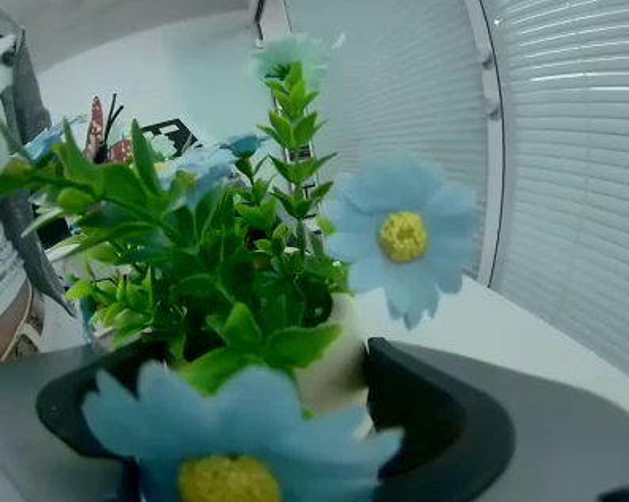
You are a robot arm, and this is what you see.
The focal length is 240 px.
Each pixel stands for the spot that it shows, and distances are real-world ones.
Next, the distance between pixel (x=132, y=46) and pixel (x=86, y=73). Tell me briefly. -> The distance separating pixel (x=132, y=46) and pixel (x=86, y=73) is roughly 55.7cm.
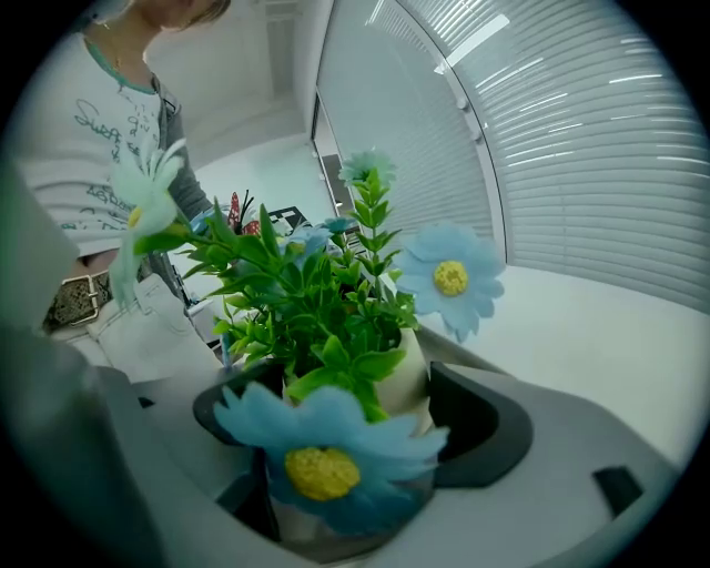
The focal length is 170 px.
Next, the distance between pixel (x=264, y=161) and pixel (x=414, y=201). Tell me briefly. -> The distance separating pixel (x=264, y=161) and pixel (x=414, y=201) is roughly 230.1cm.
